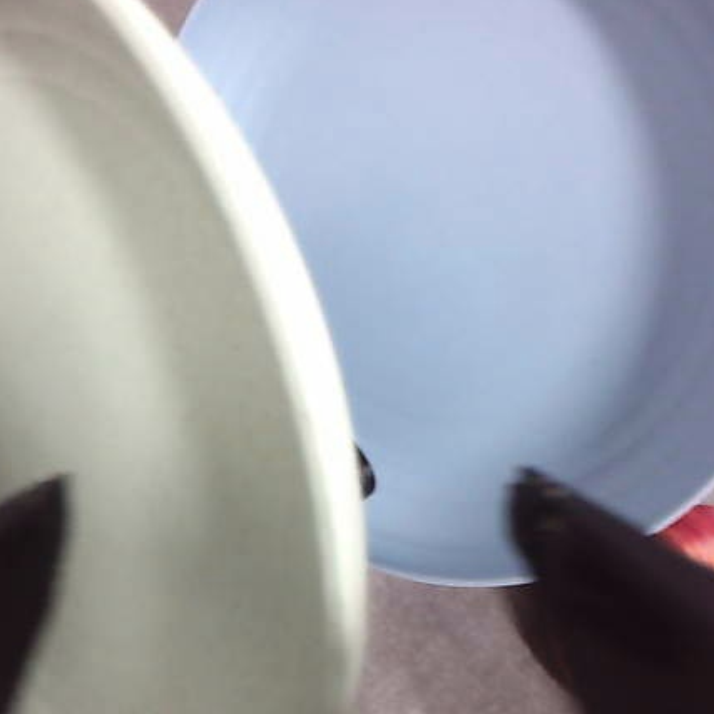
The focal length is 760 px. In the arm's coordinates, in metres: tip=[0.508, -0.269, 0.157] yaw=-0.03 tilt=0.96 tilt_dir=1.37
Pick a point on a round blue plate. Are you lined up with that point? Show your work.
Round blue plate: at (530, 241)
Where the gripper would land if lowered straight down: (291, 495)
Gap right in the picture ~ 0.074 m
Gap up in the picture ~ 0.090 m
Picture right, in the arm's axes = (cos(yaw), sin(yaw)) = (cos(-0.03), sin(-0.03)) = (1.000, -0.030)
Picture up, in the arm's axes = (-sin(yaw), cos(yaw)) = (0.030, 1.000)
Move = gap right * picture right + gap up * picture up = 0.074 * (1.000, -0.030) + 0.090 * (0.030, 1.000) = (0.077, 0.088) m
New position = tip + move = (0.508, -0.269) + (0.077, 0.088) = (0.585, -0.181) m
Length of the move = sqrt(0.077**2 + 0.088**2) = 0.117 m
Lined up (within 0.02 m)? 0.117 >= 0.02, so no
